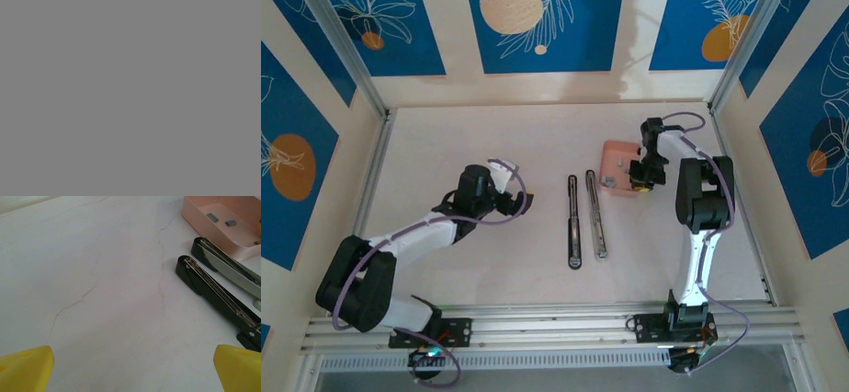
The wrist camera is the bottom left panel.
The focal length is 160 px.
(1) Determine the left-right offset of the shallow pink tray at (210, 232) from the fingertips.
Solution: right: 14.5 centimeters
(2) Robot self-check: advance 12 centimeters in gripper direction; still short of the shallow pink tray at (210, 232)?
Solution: yes
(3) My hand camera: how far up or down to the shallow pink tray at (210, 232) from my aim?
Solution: up: 4.6 centimeters
